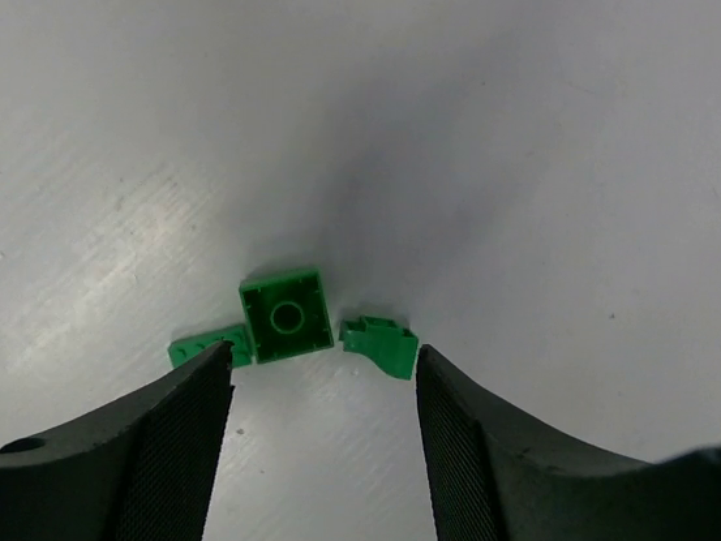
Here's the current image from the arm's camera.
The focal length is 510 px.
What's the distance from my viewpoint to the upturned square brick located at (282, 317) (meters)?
0.201 m
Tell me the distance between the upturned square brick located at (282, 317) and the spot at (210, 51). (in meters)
0.106 m
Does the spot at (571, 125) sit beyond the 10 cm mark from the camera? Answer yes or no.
Yes
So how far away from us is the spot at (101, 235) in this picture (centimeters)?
20.1 cm
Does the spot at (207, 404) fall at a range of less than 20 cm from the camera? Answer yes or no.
Yes
